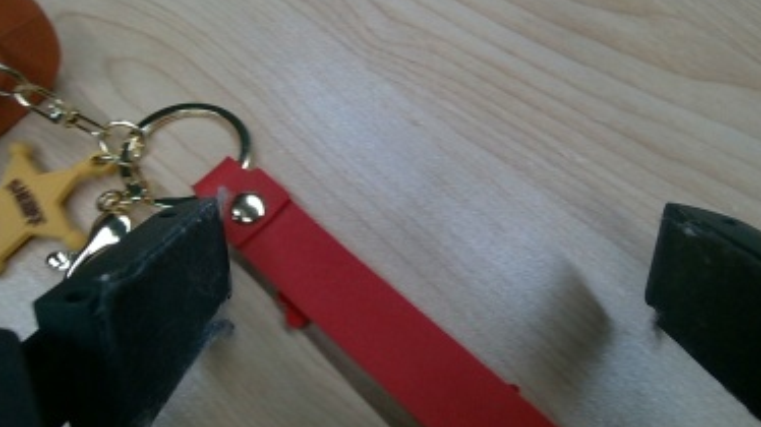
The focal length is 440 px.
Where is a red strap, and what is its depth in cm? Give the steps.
Location: (462, 403)
Opposite edges: (349, 353), (399, 295)
Size in pixels = sqrt((399 - 349)^2 + (353 - 295)^2) = 77 px
Actual size: about 1.6 cm
Distance from the camera = focal length * actual size / size in pixels = 440 * 1.6 / 77 = 9.1 cm
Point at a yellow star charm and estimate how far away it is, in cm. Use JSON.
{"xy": [23, 212], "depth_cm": 9.6}
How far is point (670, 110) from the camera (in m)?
0.13
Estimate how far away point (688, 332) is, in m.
0.08
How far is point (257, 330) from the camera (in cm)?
9.5
